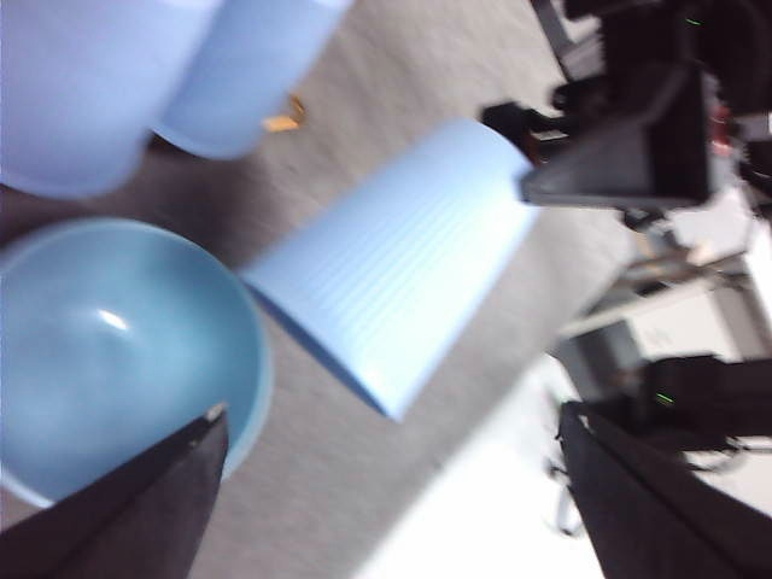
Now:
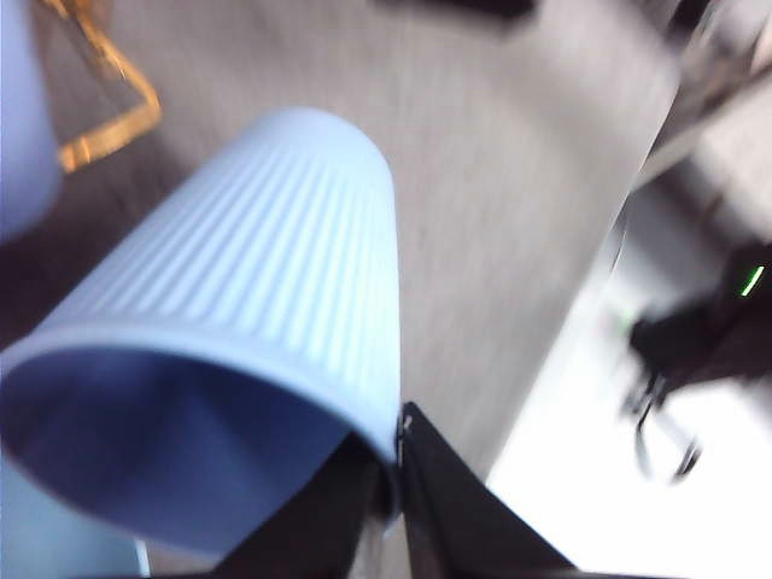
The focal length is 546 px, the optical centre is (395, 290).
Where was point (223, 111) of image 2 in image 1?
[339, 139]
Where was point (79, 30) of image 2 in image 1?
hidden
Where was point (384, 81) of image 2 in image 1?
hidden
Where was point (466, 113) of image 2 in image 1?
hidden
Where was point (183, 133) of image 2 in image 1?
[312, 142]
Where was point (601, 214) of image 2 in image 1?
[561, 317]
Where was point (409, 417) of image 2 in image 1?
on the gripper
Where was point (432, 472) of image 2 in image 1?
on the gripper
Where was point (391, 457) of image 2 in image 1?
on the gripper
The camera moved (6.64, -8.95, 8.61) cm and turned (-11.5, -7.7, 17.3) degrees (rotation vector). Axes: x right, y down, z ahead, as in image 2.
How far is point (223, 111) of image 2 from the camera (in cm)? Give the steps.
In image 1: (339, 139)
Lens distortion: small
Without the rotation = (339, 139) rotated by (11.5, 7.7, -17.3) degrees = (348, 31)
Parallax in x = 348 − 223 = 125 px
Pixels from centre = 348 − 395 = -47 px
Depth = (focal length × move right − pixels from centre × move ahead) ÷ parallax = (546 × 6.64 − (-47) × 8.61) ÷ 125 = (3625.44 − (-404.67)) ÷ 125 = 4030.11 ÷ 125 = 32.2 cm
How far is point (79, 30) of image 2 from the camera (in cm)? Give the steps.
In image 1: hidden, so can't triangulate
Depth by eye ≈ 29.6 cm
